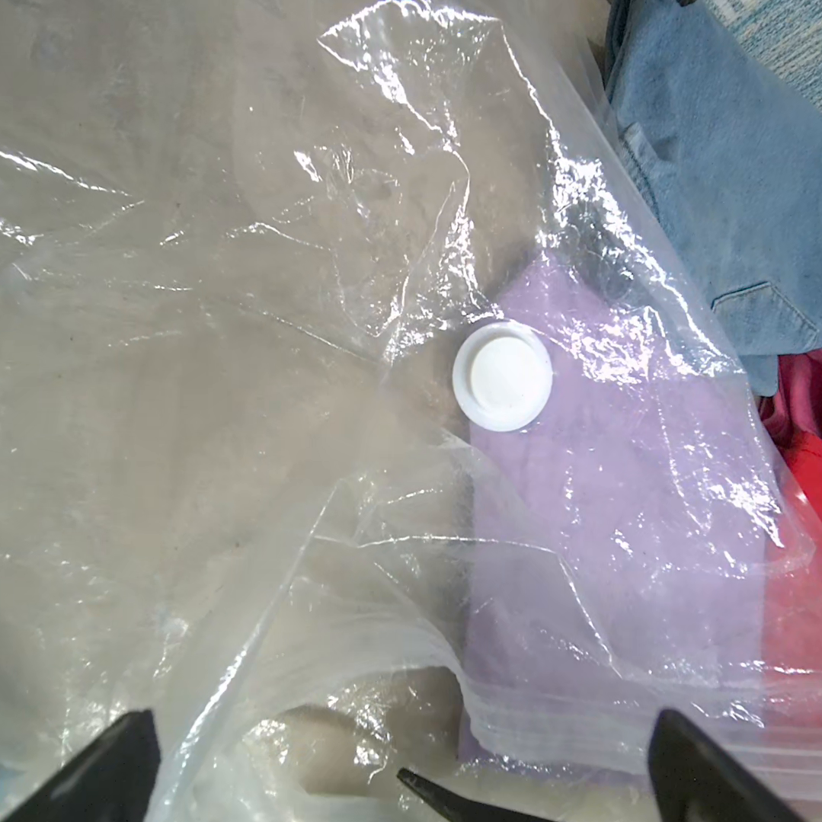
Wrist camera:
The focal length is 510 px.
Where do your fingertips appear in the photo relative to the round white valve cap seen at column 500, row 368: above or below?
below
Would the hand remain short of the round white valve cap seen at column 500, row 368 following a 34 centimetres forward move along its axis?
no
